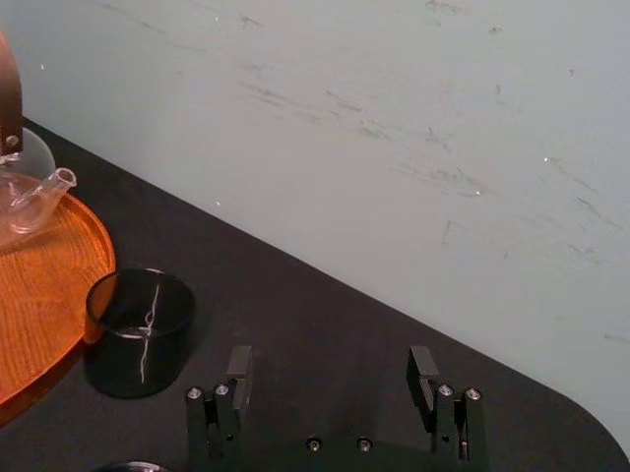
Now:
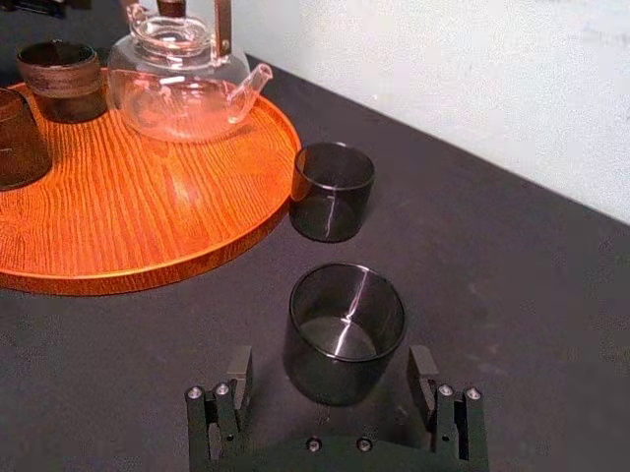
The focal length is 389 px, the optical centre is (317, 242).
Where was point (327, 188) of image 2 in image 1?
[125, 337]
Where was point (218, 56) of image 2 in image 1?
[1, 153]
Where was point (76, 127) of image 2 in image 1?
out of view
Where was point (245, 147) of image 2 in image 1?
[39, 262]
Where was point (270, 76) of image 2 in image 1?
[72, 183]
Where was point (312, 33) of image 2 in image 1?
[149, 132]
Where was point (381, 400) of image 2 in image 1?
out of view
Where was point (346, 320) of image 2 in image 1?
out of view
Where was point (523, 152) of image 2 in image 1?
[361, 269]
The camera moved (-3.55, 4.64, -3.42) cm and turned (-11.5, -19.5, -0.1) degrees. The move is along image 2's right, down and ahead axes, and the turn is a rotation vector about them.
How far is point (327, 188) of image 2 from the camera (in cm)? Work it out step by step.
In image 1: (125, 337)
Lens distortion: small
Without the rotation = (125, 337) rotated by (11.5, 19.5, 0.1) degrees = (274, 251)
Parallax in y = 251 - 188 = 63 px
Pixels from centre = 251 - 242 = 9 px
Depth = (focal length * move down - pixels from centre * move ahead) / parallax = (389 * 4.64 - 9 * (-3.42)) / 63 = (1804.96 - (-30.78)) / 63 = 1835.74 / 63 = 29.1 cm
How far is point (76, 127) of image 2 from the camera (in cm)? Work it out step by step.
In image 1: out of view, so can't triangulate
Estimated depth ~ 39.8 cm
